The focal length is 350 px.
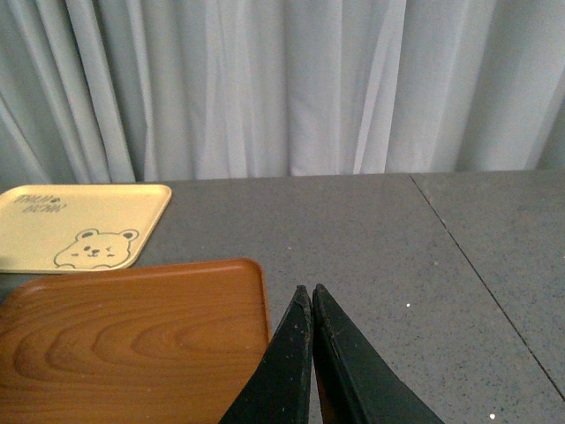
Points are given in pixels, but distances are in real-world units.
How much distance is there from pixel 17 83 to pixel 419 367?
0.730 m

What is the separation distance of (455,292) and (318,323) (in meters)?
0.406

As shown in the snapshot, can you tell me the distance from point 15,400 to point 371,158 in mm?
605

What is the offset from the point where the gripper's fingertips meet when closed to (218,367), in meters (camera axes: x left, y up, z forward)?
(0.071, -0.128, 0.246)

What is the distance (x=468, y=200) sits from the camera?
1.994ft

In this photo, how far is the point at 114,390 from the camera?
1.076 feet

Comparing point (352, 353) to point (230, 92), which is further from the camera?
point (230, 92)

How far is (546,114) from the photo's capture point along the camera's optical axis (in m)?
0.637

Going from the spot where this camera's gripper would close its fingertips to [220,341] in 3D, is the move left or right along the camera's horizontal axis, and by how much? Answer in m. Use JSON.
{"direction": "left", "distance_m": 0.074}

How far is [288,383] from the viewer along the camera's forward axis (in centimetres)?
6.3

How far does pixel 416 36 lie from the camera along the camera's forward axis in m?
0.541

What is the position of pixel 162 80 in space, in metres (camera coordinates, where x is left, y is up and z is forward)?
(0.203, 0.229, 0.591)

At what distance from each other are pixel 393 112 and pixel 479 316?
367mm

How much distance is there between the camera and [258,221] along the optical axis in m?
0.561

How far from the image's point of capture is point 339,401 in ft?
0.230

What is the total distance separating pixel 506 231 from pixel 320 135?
33.5cm

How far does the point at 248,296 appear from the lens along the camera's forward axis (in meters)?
0.425

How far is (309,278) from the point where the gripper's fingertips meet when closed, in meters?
0.356

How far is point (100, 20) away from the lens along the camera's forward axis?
0.541 meters

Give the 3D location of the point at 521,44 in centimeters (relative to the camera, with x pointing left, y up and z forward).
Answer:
(-38.8, 27.9, 56.7)

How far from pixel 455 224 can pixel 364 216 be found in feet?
0.461

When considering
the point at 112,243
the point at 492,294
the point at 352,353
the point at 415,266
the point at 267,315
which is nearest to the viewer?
the point at 352,353

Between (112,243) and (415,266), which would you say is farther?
(112,243)

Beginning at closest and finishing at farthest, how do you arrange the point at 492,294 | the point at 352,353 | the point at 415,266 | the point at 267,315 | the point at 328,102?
1. the point at 352,353
2. the point at 267,315
3. the point at 492,294
4. the point at 415,266
5. the point at 328,102

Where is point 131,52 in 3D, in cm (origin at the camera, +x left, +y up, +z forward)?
(24.4, 26.4, 56.2)

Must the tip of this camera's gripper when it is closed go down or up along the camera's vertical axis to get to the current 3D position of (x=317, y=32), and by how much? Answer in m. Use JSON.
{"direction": "up", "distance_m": 0.297}
